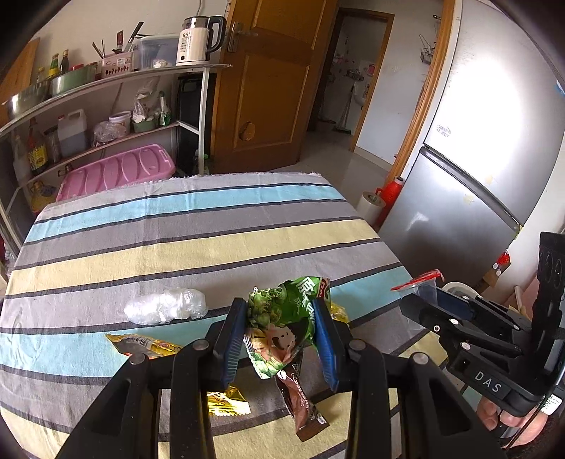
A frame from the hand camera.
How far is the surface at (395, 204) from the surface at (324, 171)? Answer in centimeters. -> 108.1 cm or so.
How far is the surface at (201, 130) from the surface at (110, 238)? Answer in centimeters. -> 81.9 cm or so.
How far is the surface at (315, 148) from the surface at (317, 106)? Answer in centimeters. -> 95.8 cm or so.
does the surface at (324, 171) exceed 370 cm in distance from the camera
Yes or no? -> No
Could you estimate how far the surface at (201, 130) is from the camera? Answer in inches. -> The surface at (201, 130) sits about 32.9 in away.
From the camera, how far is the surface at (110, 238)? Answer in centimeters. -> 21.8 cm from the camera.
